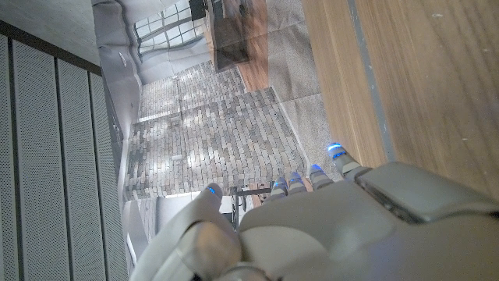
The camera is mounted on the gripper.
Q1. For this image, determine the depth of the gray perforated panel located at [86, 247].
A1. approximately 1.16 m

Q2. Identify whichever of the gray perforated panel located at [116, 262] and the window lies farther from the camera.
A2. the gray perforated panel

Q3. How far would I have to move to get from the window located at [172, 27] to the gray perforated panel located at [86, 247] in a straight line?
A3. approximately 1.40 m

